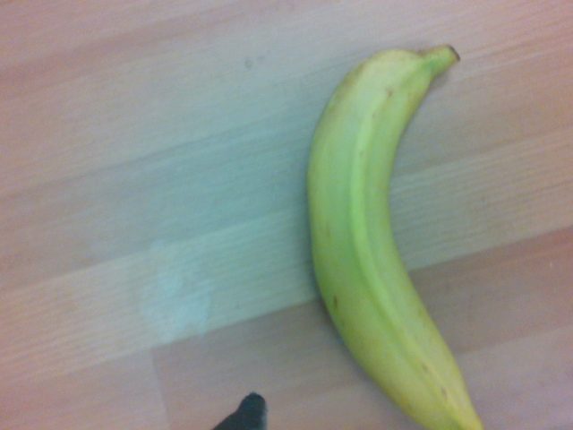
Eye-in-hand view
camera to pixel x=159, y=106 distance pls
around 24.5 cm

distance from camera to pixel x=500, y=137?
around 24.5 cm

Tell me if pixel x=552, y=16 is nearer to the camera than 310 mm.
yes

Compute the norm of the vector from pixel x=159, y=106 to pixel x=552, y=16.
around 18.2 cm

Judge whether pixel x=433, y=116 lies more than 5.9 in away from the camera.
yes

